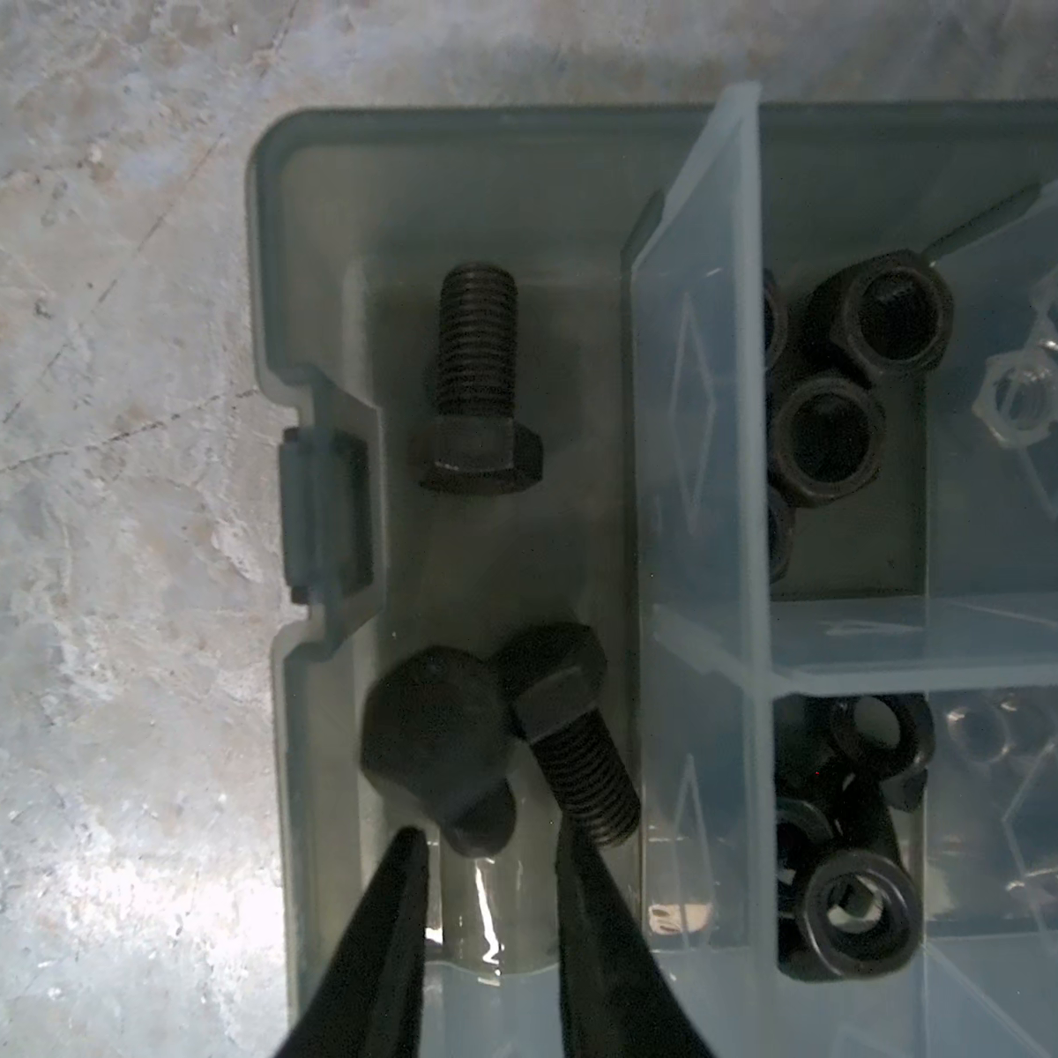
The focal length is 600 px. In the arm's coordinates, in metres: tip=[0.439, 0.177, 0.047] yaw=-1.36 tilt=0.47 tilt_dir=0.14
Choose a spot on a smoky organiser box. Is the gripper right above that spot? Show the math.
Smoky organiser box: pixel (270, 276)
Where the gripper would land: (472, 820)
Offset right in the picture ≈ -0.032 m
Offset up in the picture ≈ 0.086 m
Picture right, in the arm's axes = (cos(yaw), sin(yaw)) = (cos(-1.36), sin(-1.36)) = (0.209, -0.978)
Picture up, in the arm's axes = (-sin(yaw), cos(yaw)) = (0.978, 0.209)
Move = offset right * picture right + offset up * picture up = -0.032 * (0.209, -0.978) + 0.086 * (0.978, 0.209) = (0.077, 0.049) m
Goal = tip + move = (0.439, 0.177) + (0.077, 0.049) = (0.516, 0.226) m
Distance to move = sqrt(0.077^2 + 0.049^2) = 0.091 m
Lined up (within 0.02 m)? 0.091 >= 0.02, so no
